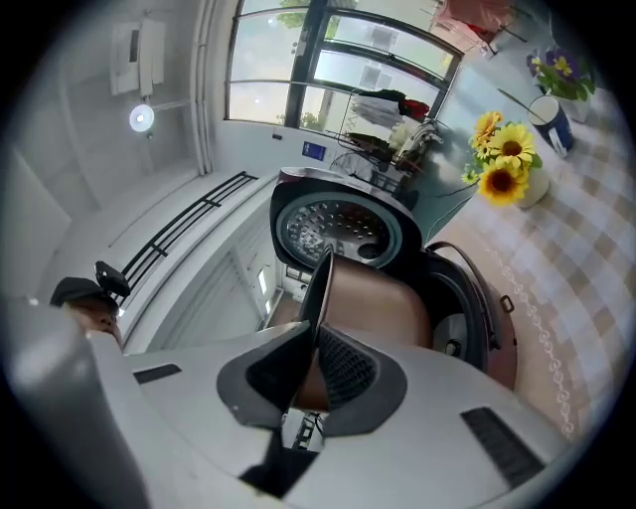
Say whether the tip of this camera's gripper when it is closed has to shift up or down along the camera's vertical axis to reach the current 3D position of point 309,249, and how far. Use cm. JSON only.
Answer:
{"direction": "up", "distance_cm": 5.9}

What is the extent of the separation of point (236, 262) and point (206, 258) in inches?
42.22

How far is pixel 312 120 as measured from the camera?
2395 mm

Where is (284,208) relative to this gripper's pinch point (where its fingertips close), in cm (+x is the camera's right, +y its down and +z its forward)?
(-4.5, -12.2, 12.4)

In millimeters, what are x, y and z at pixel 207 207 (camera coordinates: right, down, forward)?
(-2067, -831, 2389)

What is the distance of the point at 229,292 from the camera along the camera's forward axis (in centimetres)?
287.1

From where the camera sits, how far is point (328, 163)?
2745 mm

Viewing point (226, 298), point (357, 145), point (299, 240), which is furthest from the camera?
point (226, 298)

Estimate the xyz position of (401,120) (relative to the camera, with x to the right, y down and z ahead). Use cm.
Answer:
(129.9, -201.8, 169.6)

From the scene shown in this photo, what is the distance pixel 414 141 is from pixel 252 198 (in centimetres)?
288.3

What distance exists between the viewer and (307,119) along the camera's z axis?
2.400 metres

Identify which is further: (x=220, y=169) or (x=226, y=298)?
(x=220, y=169)

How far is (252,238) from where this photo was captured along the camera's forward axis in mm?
3117

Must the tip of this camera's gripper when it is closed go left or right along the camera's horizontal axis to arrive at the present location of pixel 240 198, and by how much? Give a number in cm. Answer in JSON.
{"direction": "left", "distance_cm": 126.5}

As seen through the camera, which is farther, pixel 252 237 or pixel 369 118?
pixel 252 237

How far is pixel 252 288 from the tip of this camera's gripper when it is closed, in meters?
4.071

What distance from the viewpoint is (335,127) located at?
7.865 feet

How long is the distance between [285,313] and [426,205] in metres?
6.190

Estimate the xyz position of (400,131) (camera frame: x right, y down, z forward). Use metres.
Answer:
(1.485, -2.139, 2.055)

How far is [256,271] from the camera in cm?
396.5

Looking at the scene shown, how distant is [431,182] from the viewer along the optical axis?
1.648m

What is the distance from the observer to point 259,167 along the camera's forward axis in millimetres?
3167

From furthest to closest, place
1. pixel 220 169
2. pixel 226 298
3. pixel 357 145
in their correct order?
pixel 220 169, pixel 226 298, pixel 357 145

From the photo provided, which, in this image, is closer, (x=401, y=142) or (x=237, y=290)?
(x=401, y=142)

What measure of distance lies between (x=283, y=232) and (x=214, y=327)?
3.463 meters

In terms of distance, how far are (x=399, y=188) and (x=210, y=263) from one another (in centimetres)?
330.5

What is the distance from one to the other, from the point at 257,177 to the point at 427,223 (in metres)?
3.634
